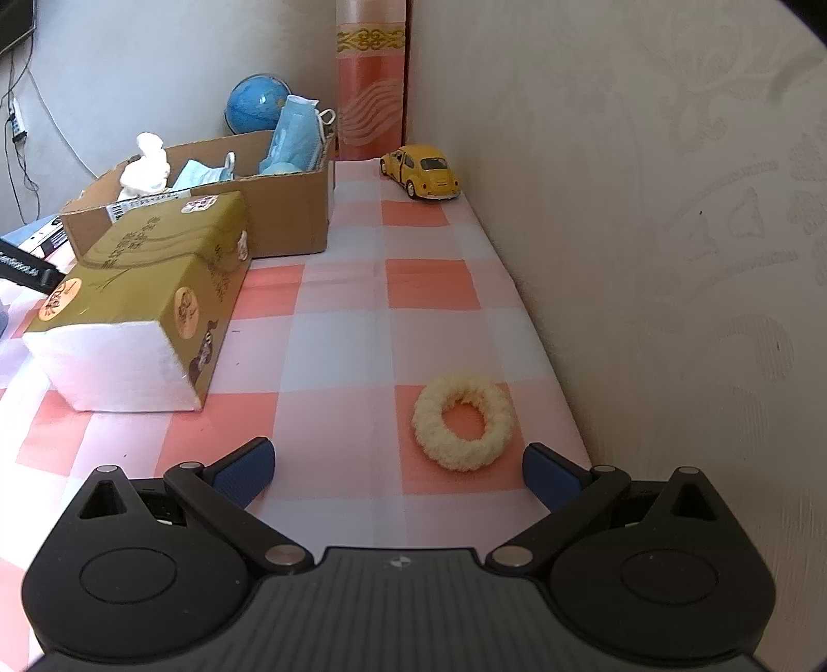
true width of the cream scrunchie (centimeters) = 4
the yellow toy car vs the cream scrunchie nearer = cream scrunchie
